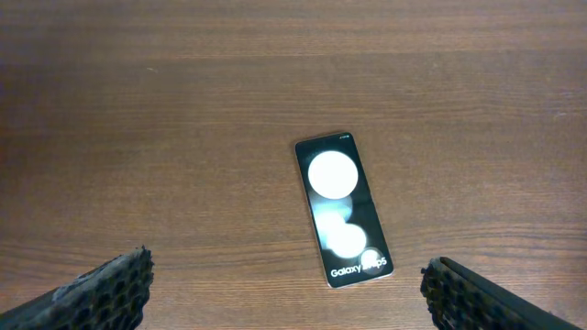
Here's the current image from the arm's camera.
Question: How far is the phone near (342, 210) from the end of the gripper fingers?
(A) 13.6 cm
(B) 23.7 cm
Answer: (B)

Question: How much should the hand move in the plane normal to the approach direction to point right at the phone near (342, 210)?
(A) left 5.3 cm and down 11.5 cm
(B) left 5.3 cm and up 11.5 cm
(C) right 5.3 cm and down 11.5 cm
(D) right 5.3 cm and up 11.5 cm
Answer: (C)

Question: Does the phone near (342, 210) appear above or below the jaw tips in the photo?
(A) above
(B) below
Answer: (A)

